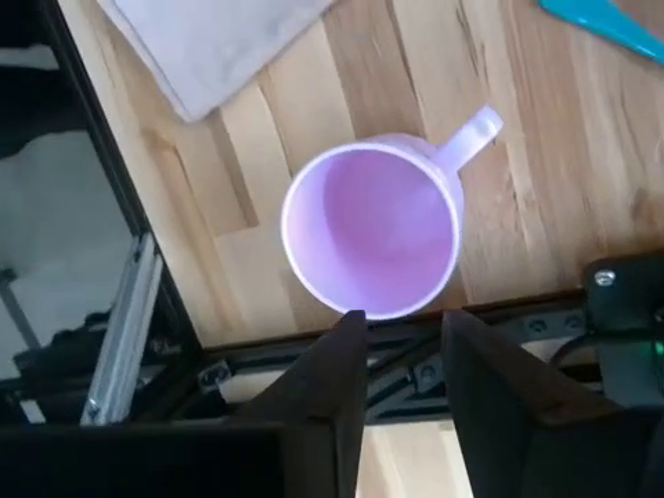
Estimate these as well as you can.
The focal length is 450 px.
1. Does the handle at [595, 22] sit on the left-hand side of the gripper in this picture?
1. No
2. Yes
1
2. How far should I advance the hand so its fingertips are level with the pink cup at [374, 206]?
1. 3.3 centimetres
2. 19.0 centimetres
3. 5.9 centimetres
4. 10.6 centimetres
2
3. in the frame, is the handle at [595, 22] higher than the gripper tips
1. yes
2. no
1
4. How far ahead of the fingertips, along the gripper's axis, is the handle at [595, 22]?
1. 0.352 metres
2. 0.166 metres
2
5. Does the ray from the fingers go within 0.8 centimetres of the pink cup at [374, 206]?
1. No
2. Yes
1
